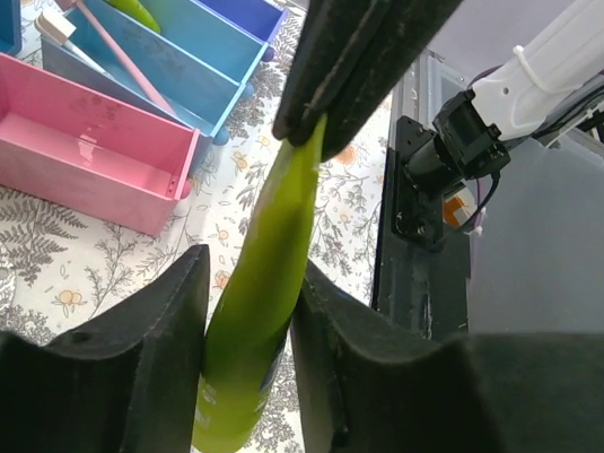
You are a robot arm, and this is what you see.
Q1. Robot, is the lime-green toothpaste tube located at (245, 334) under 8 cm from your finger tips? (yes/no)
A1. yes

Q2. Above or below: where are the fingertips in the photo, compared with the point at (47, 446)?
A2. above

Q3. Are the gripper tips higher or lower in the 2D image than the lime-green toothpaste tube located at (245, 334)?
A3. higher

